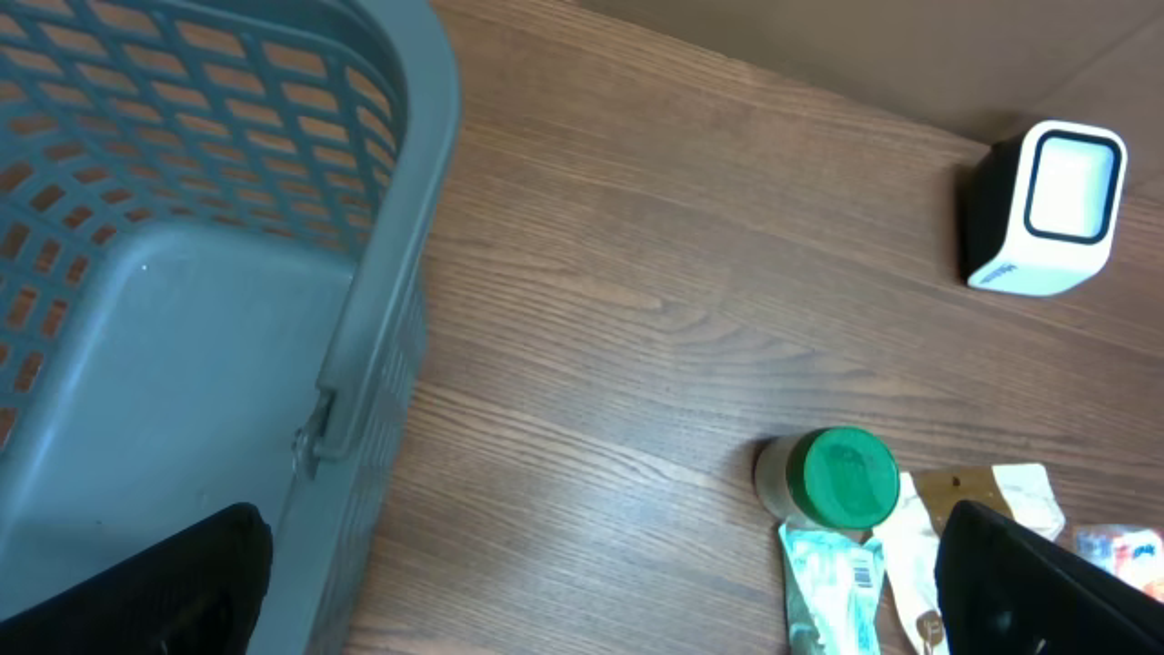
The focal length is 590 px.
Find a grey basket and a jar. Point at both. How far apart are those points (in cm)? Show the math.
Grey basket: pixel (228, 128), depth ≈ 29.6 cm
Jar: pixel (826, 470), depth ≈ 37.6 cm
Gap across the image ≈ 38.6 cm
Depth gap = 37.6 - 29.6 = 8.0 cm
Distance = √(gap across the image² + depth gap²) = √(38.6² + 8.0²) = 39.4 cm
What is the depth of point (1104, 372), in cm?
51.0
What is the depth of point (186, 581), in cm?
7.3
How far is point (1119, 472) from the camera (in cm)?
48.7
